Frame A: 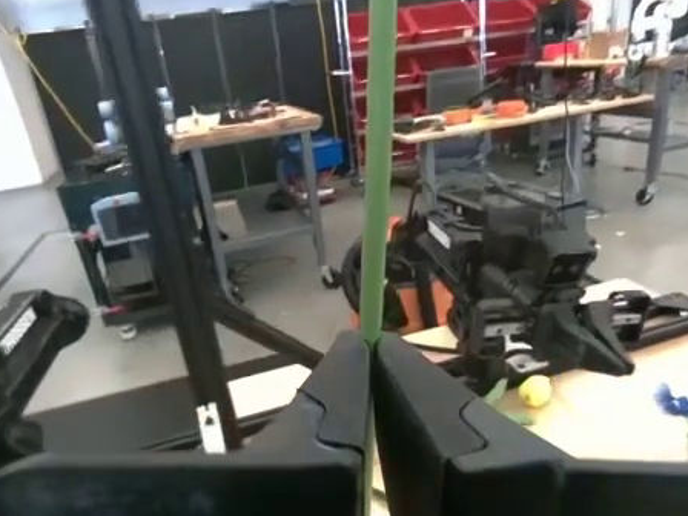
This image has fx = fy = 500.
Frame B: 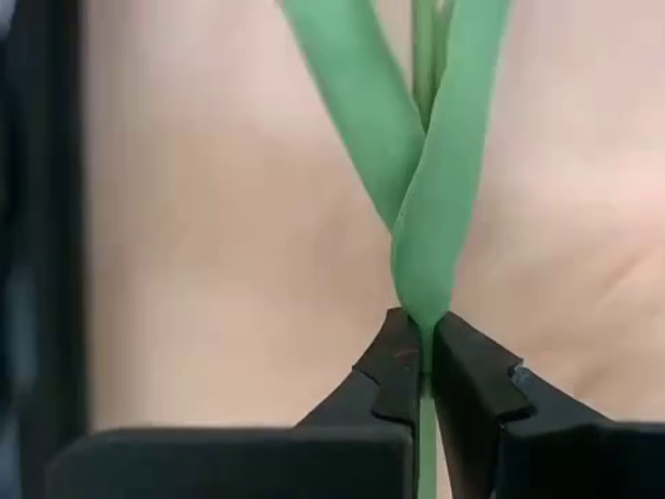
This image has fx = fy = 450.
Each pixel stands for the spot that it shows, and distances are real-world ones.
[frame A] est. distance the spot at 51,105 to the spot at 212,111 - 1.59 metres
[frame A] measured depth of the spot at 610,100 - 3.09 metres
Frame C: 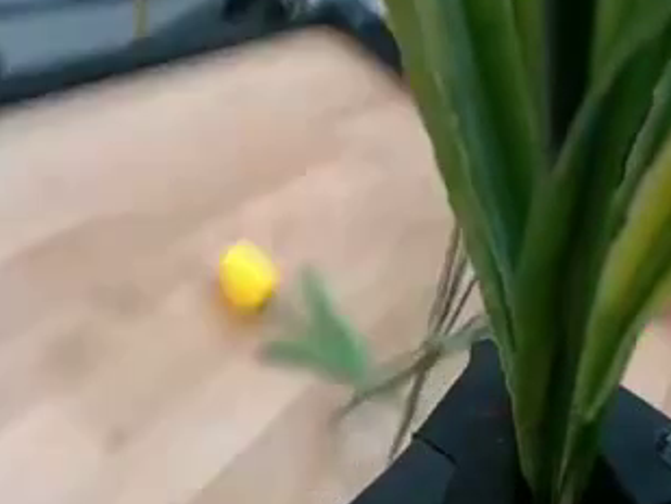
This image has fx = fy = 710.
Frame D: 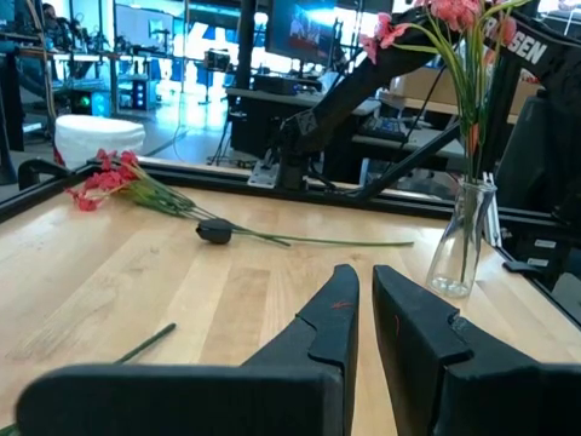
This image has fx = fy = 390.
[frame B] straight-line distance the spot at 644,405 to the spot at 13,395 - 0.19 metres
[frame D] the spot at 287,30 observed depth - 1.28 metres
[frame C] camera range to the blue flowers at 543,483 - 0.07 metres
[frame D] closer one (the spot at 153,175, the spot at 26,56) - the spot at 153,175
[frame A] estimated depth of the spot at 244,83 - 3.85 metres
